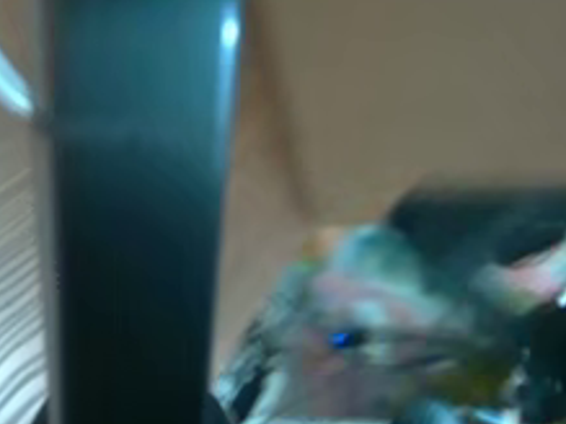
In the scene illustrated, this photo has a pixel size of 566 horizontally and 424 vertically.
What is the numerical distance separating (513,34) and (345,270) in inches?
68.92

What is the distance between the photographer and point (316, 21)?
93.8 cm

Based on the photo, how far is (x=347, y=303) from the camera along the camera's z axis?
8.701 feet

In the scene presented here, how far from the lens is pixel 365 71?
3.113ft

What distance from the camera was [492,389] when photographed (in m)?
2.488

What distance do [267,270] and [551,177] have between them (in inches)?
12.57

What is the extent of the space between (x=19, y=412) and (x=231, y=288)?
1.051 ft

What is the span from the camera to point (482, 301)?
0.672 feet

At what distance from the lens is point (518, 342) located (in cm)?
21.1

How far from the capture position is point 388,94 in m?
0.955

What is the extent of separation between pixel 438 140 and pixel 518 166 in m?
0.087

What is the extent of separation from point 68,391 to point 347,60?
91.5cm

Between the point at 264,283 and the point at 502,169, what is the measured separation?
0.289 m

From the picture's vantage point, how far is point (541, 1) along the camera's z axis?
86.9 cm

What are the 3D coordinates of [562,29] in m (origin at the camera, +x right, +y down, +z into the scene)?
(0.272, -0.183, 0.877)

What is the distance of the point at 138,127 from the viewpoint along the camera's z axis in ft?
0.153

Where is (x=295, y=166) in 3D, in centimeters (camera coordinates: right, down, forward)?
(1.1, -5.5, 101.1)

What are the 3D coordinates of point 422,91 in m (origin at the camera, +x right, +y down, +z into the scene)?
(0.147, -0.132, 0.942)
